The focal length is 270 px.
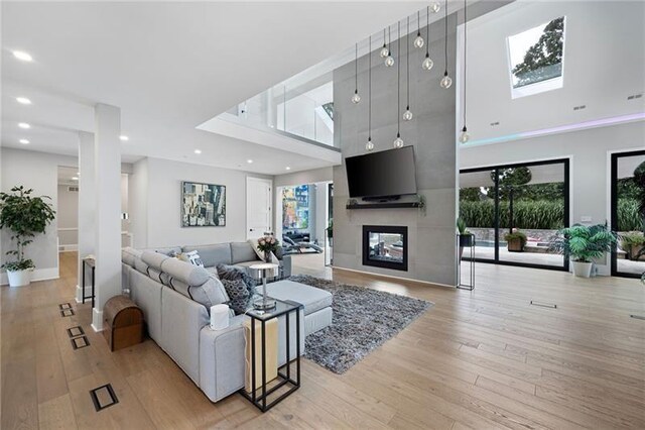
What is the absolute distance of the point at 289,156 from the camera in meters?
6.09

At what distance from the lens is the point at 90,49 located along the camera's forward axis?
2139 millimetres

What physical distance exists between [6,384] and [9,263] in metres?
4.21

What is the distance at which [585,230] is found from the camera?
224 inches

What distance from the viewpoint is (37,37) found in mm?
1987

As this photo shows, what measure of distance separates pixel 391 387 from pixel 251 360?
1121 mm

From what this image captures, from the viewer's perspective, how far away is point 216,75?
101 inches

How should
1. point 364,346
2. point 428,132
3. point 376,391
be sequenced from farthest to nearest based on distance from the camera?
point 428,132 > point 364,346 > point 376,391

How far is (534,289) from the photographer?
4.84 metres

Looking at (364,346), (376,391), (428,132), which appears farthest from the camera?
(428,132)

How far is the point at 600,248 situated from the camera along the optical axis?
18.1 feet

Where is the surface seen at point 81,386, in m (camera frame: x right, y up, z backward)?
(-1.92, -1.36, -2.13)

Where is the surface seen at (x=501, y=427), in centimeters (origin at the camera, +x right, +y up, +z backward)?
(115, -137, -173)

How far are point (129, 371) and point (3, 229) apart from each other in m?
5.17

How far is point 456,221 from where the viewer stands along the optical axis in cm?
489

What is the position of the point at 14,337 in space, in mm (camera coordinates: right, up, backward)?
(-3332, -1325, -2902)

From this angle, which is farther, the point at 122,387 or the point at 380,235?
the point at 380,235

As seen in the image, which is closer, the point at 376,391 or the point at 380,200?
the point at 376,391

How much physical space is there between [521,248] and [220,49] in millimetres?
8044

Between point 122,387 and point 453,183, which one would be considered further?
point 453,183

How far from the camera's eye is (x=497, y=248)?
23.8 ft

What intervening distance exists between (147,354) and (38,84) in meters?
2.89

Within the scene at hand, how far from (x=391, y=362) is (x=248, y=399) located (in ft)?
4.20
